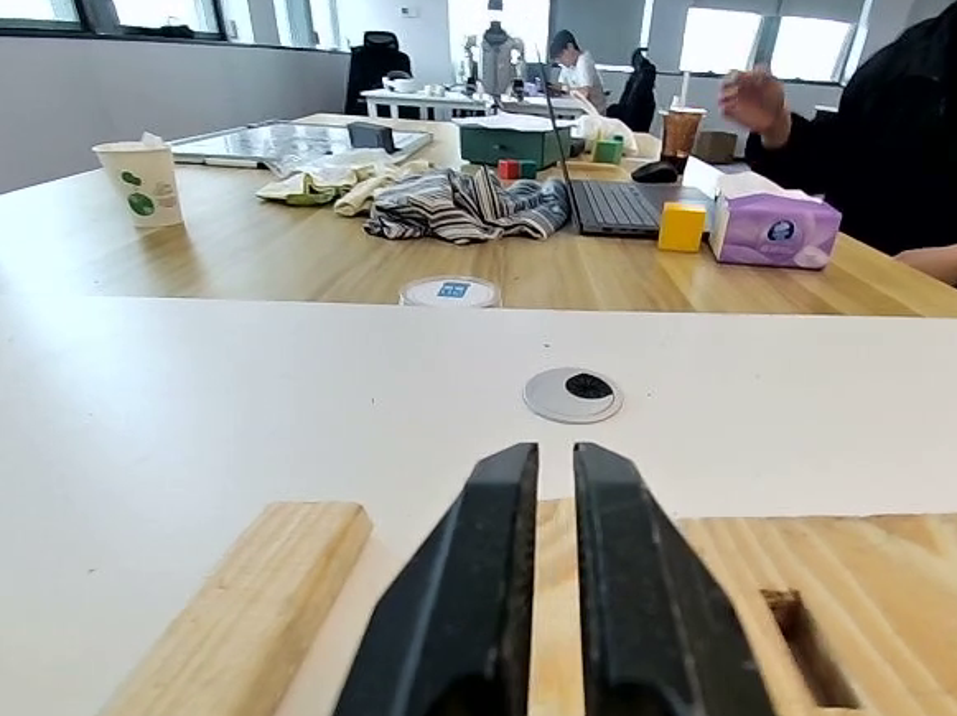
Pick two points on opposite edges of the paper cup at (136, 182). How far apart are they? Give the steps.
Actual span ~ 8.8 cm
Opposite edges: (131, 142), (143, 226)
Apparent span = sqrt((143 - 131)**2 + (226 - 142)**2) = 85 px
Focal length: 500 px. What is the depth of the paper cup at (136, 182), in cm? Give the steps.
Depth = focal length * actual span / apparent span = 500 * 8.8 / 85 = 51.8 cm
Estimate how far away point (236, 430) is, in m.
0.251
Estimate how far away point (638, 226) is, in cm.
63.3
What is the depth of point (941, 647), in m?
0.146
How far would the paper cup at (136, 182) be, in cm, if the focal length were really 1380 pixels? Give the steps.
Depth = focal length * actual span / apparent span = 1380 * 8.8 / 85 = 142.9 cm
